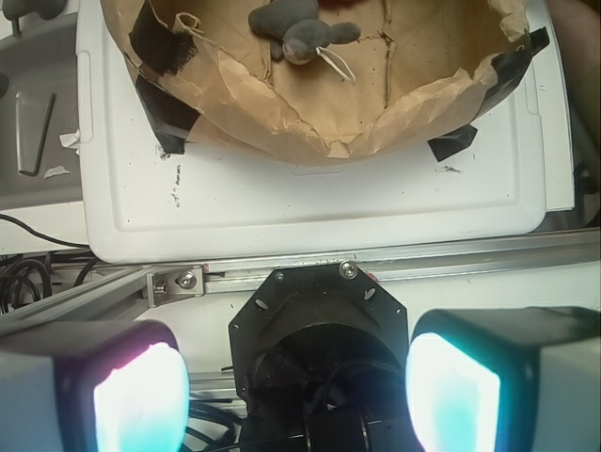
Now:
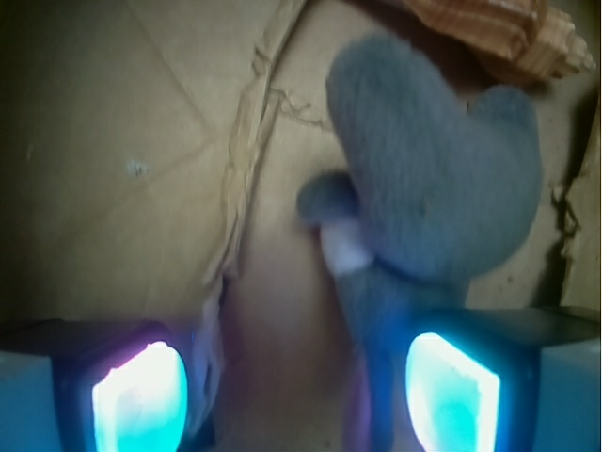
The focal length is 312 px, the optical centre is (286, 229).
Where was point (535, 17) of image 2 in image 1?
out of view
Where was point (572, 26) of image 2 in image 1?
out of view
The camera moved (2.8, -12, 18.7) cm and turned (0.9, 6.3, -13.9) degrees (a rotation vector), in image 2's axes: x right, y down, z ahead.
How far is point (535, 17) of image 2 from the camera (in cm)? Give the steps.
Match in image 1: out of view, so can't triangulate
Depth ≈ 6.5 cm
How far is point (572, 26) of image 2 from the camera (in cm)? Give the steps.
Match in image 1: out of view, so can't triangulate
Depth ≈ 6.8 cm
